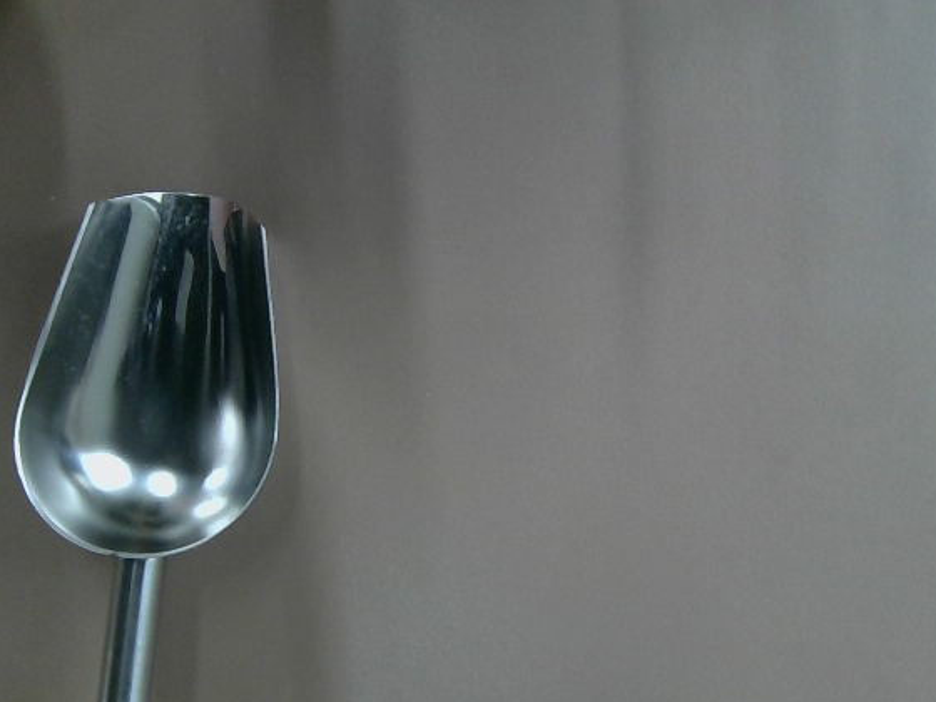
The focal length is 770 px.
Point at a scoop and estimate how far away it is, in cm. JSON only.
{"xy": [147, 385], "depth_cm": 29.4}
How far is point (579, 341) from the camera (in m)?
0.339
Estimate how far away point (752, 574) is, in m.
0.354
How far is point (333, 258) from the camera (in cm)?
32.9
